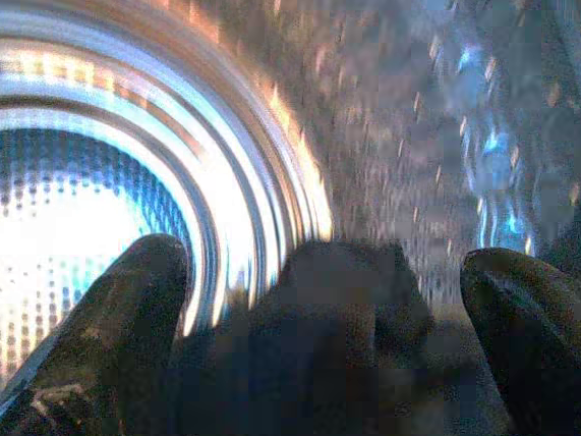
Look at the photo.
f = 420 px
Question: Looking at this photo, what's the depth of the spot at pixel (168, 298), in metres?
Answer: Approx. 0.082 m.

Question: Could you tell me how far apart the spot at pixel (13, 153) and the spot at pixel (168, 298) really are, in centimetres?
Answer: Approx. 42.2 cm.

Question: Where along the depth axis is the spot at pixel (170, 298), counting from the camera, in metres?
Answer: Approx. 0.084 m.

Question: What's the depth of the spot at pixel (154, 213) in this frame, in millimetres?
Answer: Approx. 450 mm.

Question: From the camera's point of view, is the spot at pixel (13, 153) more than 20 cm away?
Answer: Yes.

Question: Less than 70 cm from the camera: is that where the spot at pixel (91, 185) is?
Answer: Yes.

